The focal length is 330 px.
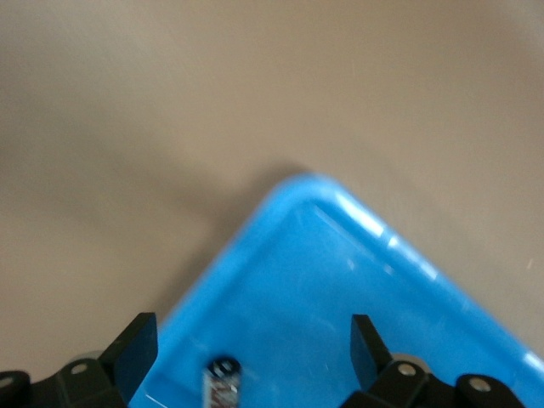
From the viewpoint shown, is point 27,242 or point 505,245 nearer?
point 27,242

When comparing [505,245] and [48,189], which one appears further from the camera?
[505,245]

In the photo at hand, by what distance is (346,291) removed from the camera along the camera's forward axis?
0.889 feet

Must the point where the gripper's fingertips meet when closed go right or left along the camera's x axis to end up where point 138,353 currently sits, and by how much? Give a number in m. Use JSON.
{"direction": "left", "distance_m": 0.044}

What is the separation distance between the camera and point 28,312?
10.04 inches

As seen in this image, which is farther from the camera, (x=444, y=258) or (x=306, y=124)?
(x=444, y=258)

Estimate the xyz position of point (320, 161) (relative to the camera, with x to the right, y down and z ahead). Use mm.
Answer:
(35, -35, 254)

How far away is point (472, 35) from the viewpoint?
9.72 inches

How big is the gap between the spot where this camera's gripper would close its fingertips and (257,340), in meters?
0.118

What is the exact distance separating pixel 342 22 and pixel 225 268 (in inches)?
7.68

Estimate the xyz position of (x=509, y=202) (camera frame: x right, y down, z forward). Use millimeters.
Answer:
(198, -4, 275)

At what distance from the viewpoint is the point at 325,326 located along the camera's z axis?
27.5 cm

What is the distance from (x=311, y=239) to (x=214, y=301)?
0.090 meters

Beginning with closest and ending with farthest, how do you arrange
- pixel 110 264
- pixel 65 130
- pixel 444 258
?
pixel 65 130 → pixel 110 264 → pixel 444 258

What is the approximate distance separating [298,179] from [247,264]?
0.077 m

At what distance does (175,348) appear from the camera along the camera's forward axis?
0.261 meters

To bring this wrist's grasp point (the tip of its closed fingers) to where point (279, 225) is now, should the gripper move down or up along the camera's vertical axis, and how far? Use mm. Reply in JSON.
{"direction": "up", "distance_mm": 48}

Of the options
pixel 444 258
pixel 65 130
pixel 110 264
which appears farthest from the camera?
pixel 444 258

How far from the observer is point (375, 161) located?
0.846 feet

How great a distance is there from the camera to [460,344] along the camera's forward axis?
11.34 inches

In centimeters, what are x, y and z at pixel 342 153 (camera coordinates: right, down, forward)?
(5.2, -4.2, 25.4)

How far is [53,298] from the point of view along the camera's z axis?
25.5cm

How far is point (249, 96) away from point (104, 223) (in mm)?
144

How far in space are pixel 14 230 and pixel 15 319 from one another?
0.234 ft

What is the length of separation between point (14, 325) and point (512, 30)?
0.447m

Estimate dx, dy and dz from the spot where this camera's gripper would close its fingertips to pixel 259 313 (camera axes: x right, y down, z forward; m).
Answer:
(-0.002, 0.024, 0.103)

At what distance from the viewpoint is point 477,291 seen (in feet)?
0.946
